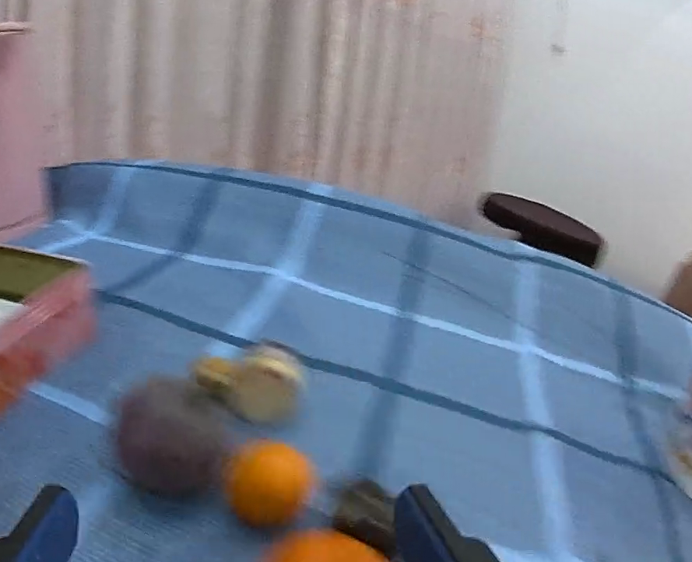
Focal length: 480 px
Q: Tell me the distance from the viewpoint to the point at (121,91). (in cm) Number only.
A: 101.3
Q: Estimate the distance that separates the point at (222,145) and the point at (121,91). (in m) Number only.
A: 0.378
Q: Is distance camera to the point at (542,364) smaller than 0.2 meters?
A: No
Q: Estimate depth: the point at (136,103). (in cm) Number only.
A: 110.1
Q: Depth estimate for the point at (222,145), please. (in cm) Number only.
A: 134.4
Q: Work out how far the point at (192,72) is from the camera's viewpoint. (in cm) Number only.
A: 119.9
